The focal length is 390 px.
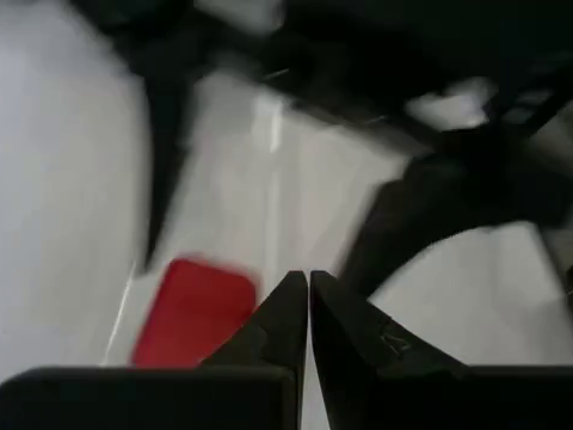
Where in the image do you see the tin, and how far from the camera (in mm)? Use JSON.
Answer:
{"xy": [191, 313], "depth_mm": 160}

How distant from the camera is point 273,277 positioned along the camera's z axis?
0.930ft

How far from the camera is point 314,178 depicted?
354mm

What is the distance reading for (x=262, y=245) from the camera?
0.973ft

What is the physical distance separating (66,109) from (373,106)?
0.982 ft

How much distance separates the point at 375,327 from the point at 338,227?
258 mm

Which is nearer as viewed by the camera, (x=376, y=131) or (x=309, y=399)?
(x=376, y=131)

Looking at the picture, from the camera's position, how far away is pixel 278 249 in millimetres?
299

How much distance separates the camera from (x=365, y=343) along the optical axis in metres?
0.066

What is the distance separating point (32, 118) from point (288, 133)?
0.730 feet

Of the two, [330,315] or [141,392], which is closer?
[141,392]

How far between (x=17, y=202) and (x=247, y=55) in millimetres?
229

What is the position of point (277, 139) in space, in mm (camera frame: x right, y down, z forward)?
(-9, -73, 374)

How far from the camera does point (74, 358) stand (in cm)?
21.7

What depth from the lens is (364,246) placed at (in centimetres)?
14.9

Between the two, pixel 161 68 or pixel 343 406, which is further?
pixel 161 68

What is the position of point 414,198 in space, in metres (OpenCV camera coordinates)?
(0.045, -0.006, 0.137)

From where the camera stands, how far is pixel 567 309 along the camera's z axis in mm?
340
